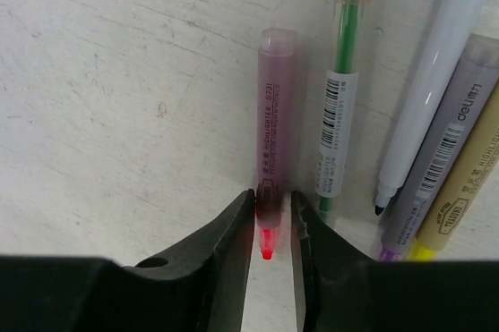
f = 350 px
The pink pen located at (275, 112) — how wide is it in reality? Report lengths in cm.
1.1 centimeters.
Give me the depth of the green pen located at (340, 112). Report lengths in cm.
11.3 centimeters.
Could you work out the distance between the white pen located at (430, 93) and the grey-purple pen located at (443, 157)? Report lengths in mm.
20 millimeters.
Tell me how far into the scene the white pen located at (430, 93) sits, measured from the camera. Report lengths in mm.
104 millimeters.
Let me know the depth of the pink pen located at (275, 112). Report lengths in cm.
12.2 centimeters.
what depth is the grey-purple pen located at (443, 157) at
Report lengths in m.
0.109 meters.
